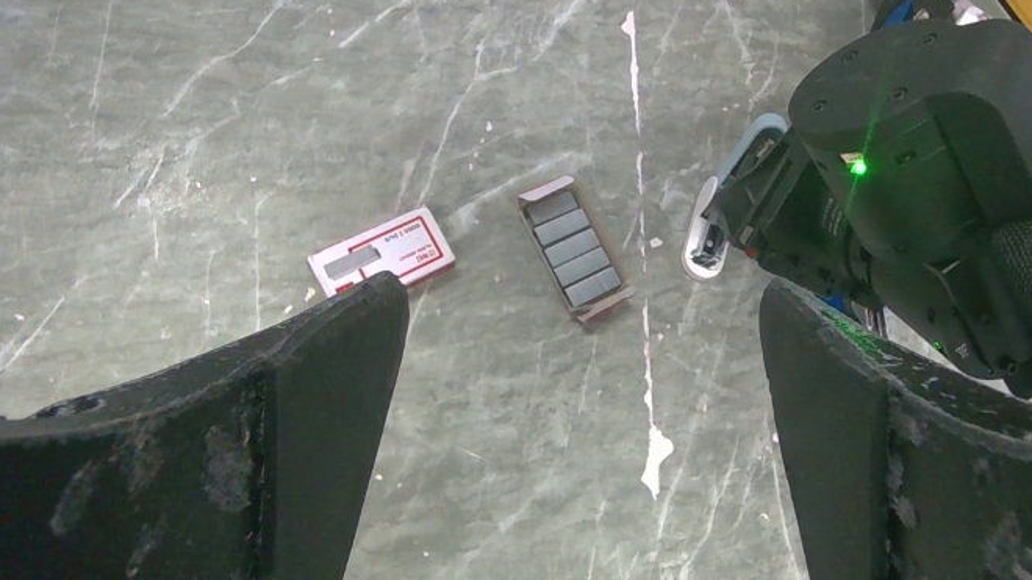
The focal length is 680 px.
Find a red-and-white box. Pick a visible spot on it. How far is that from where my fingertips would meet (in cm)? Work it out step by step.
Where the fingertips would meet: pixel (580, 288), depth ≈ 14.9 cm
Red-and-white box: pixel (401, 247), depth ≈ 36.7 cm
Ahead = object depth − fingertip depth = 36.7 − 14.9 = 21.8 cm
Right of the fingertips ≈ -10.6 cm
Down from the fingertips ≈ 0.4 cm
Straight-line distance = √(ahead² + right² + down²) = √(21.8² + (-10.6)² + 0.4²) = 24.2 cm
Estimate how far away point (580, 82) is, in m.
0.459
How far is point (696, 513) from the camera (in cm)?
38.5
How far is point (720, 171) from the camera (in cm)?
45.5
